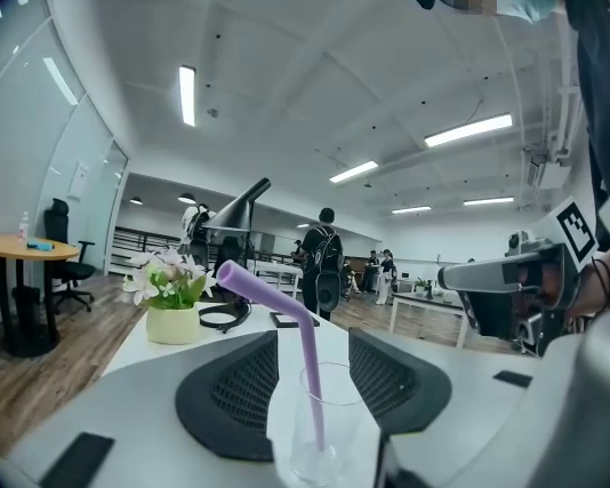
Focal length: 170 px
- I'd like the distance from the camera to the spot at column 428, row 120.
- Around 227 cm.
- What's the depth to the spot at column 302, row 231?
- Around 597 cm.
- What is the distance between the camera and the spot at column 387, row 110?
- Around 241 cm.
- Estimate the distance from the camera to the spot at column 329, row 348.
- Around 42 cm.
